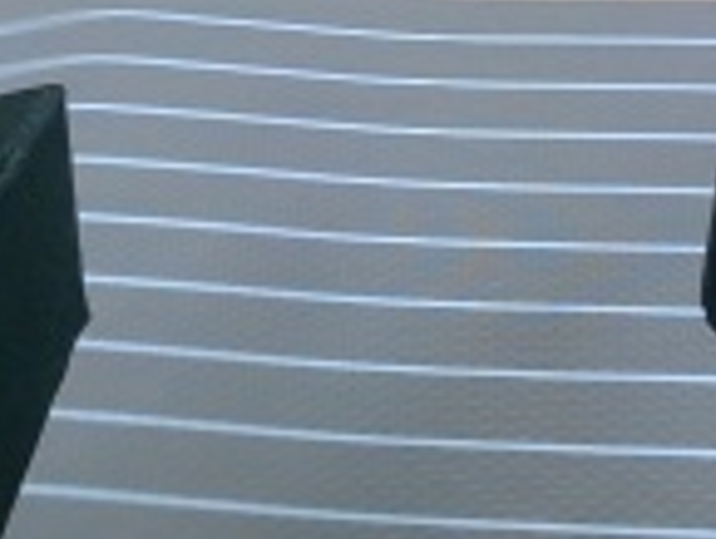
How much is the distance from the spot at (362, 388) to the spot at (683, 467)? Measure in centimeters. about 5.6 centimeters
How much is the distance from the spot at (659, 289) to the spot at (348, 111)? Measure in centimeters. about 7.4 centimeters
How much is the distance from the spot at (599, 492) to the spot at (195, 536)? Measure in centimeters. about 6.7 centimeters
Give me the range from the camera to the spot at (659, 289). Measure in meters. about 0.200 meters
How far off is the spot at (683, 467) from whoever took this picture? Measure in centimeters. about 18.1 centimeters
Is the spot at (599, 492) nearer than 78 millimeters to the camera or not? nope
